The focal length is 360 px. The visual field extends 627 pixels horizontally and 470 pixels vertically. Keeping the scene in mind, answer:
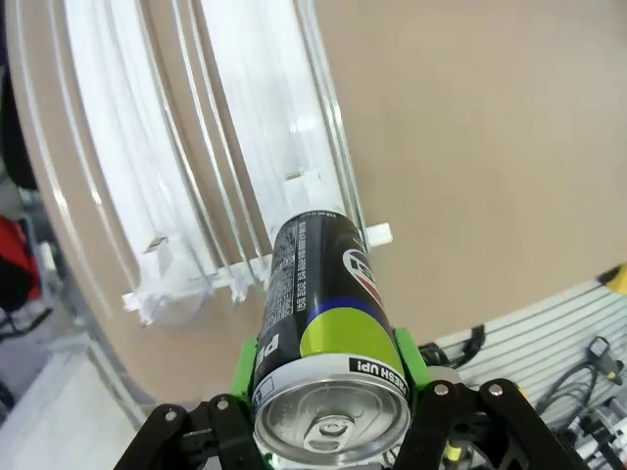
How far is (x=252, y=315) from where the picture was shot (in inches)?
12.79

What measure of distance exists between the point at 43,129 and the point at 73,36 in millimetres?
87

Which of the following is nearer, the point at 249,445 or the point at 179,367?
the point at 249,445

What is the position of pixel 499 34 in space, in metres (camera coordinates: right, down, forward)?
(0.158, -0.176, 0.240)

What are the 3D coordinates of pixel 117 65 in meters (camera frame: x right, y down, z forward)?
(-0.154, -0.137, 0.225)

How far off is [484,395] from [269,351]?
0.238 ft

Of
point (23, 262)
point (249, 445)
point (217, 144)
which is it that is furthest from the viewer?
point (23, 262)

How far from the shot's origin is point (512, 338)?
20.76 inches

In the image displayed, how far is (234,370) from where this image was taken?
347 millimetres

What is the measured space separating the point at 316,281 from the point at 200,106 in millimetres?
179

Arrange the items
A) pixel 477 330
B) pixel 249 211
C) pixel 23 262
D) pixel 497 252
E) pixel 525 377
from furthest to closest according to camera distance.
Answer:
1. pixel 23 262
2. pixel 525 377
3. pixel 477 330
4. pixel 497 252
5. pixel 249 211

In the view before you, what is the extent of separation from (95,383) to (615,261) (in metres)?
1.76

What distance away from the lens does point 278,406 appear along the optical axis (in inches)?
4.01

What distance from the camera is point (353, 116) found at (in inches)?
10.37

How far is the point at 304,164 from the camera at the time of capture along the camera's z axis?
267mm

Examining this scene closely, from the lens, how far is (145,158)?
256 millimetres

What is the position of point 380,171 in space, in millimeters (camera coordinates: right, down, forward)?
(54, -56, 282)

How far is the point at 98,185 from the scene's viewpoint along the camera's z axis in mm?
264

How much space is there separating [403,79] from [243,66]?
12.3 centimetres

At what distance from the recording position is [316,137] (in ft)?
0.86

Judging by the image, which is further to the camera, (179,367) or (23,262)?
(23,262)

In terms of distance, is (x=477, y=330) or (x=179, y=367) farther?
(x=477, y=330)

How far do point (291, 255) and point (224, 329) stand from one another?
188 millimetres
